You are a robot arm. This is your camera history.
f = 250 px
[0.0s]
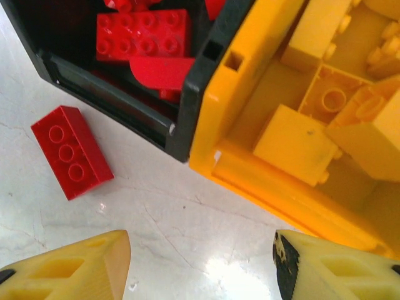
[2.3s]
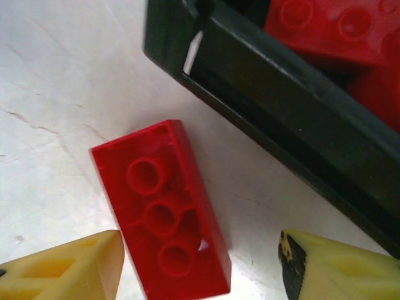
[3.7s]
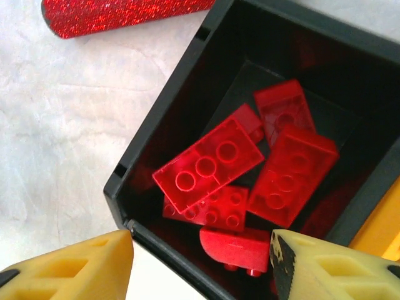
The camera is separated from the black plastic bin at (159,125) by 5.4 inches.
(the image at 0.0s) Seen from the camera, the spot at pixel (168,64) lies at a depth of 5.7 inches.
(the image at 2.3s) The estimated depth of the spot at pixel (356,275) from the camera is 2.6 inches.
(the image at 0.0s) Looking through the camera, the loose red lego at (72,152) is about 7.2 inches away.
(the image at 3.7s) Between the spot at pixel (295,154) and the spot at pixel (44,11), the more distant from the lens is the spot at pixel (44,11).
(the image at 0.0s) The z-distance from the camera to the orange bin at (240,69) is 3.7 inches.
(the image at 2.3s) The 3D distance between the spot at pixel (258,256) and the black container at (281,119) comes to 2.7 inches.
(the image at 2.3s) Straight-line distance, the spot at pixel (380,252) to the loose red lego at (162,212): 3.5 inches.
